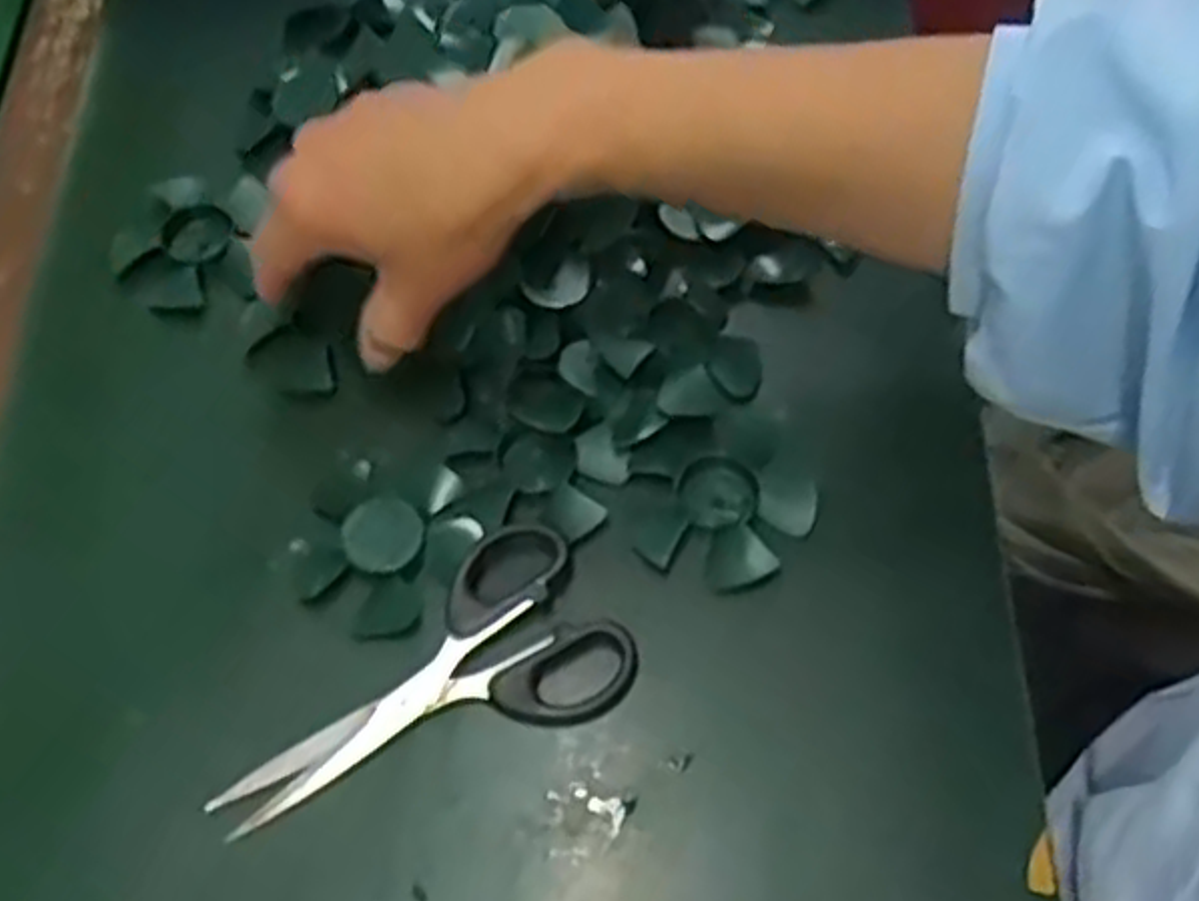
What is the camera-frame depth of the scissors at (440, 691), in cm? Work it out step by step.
Edges: (230, 841), (554, 530)
Physical span across the view: about 16.0 cm
Span in the image = sqrt((554 - 230)^2 + (841 - 530)^2) = 449 px
Focal length: about 1180 px
Distance = focal length * physical span / span in the image = 1180 * 16.0 / 449 = 42.0 cm
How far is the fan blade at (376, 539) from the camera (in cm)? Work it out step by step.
Edges: (464, 479), (353, 636)
Physical span across the view: about 7.3 cm
Span in the image = sqrt((464 - 353)^2 + (636 - 479)^2) = 192 px
Distance = focal length * physical span / span in the image = 1180 * 7.3 / 192 = 44.9 cm
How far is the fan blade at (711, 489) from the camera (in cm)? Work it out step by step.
Edges: (626, 508), (818, 507)
Physical span across the view: about 7.3 cm
Span in the image = sqrt((818 - 626)^2 + (508 - 507)^2) = 192 px
Distance = focal length * physical span / span in the image = 1180 * 7.3 / 192 = 44.9 cm
